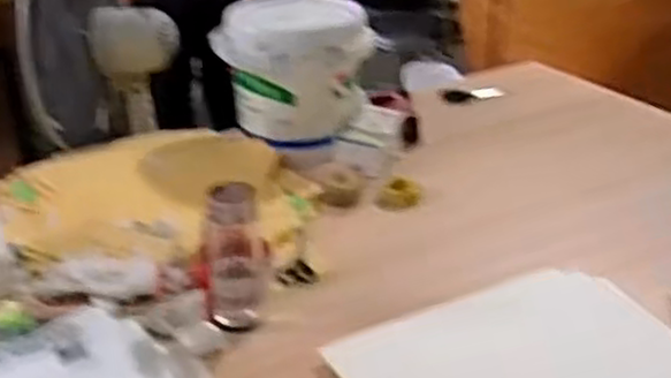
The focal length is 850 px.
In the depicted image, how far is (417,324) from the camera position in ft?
3.51

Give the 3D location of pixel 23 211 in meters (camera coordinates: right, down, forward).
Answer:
(-0.487, 0.035, 1.292)

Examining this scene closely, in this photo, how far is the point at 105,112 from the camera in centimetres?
155.6

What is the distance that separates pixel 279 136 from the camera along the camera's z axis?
1.47m

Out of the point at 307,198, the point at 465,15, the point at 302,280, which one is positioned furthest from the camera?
the point at 465,15

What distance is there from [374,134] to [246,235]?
0.49 m

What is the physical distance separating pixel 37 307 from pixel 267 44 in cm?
56.6

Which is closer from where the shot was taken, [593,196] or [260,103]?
[260,103]

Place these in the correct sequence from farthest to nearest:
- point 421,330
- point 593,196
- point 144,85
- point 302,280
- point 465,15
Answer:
point 465,15
point 593,196
point 144,85
point 302,280
point 421,330

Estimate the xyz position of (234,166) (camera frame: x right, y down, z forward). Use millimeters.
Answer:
(-176, -39, 1454)

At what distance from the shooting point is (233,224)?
1.03m

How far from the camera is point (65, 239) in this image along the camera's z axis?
1.26 meters

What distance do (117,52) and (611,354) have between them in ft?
3.34

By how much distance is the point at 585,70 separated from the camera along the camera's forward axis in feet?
7.95

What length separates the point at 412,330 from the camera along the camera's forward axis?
1069 mm

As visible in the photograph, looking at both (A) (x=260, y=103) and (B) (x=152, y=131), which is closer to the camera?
(A) (x=260, y=103)

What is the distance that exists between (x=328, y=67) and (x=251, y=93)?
0.14m

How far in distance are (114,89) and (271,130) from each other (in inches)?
12.70

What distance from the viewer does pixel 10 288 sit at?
1.12 metres

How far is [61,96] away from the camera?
1.51m

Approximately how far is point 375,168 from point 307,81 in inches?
7.31

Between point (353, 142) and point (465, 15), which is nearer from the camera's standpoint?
point (353, 142)

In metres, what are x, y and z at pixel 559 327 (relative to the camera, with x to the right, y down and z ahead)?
(0.241, 0.149, 0.964)
